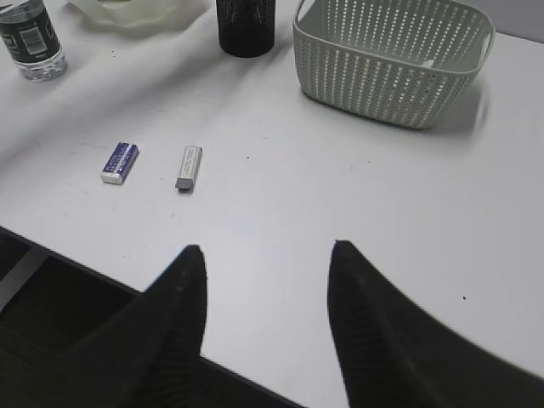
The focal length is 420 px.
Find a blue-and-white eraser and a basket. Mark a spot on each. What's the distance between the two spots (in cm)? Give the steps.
Blue-and-white eraser: at (116, 170), depth ≈ 41.4 cm
Basket: at (393, 61), depth ≈ 40.6 cm
Offset in the image plane ≈ 29.2 cm
Depth offset = 41.4 − 40.6 = 0.8 cm
Distance = √(offset in the image plane² + depth offset²) = √(29.2² + 0.8²) = 29.2 cm
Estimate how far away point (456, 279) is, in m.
0.361
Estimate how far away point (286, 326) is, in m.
0.333
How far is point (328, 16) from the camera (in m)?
0.530
